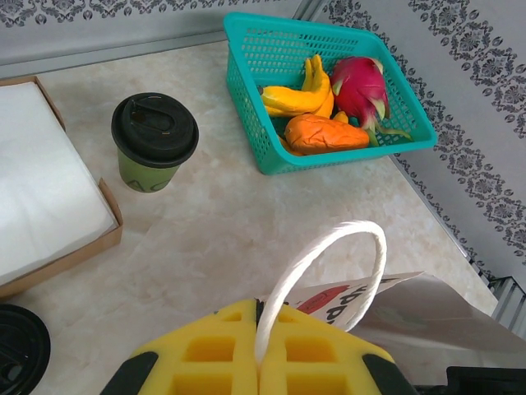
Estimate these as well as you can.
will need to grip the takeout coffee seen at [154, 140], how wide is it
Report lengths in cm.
8.5cm
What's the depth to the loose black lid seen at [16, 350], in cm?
29.1cm
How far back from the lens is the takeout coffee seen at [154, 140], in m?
0.320m
